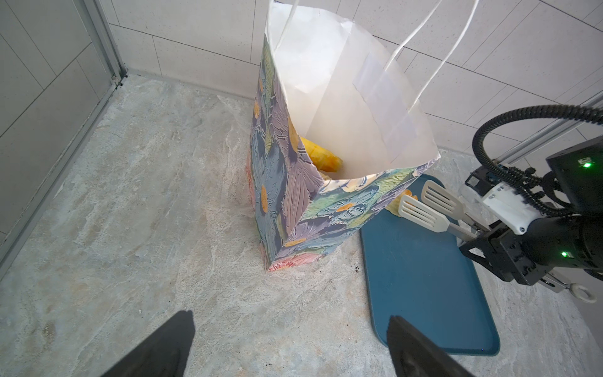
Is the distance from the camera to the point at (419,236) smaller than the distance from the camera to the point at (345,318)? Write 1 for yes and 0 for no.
0
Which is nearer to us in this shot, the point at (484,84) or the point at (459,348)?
The point at (459,348)
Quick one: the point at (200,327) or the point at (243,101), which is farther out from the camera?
The point at (243,101)
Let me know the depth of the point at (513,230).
30.7 cm
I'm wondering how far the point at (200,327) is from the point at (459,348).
45.2 cm
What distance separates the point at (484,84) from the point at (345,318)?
64.3 cm
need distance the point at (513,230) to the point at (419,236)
17.7 cm
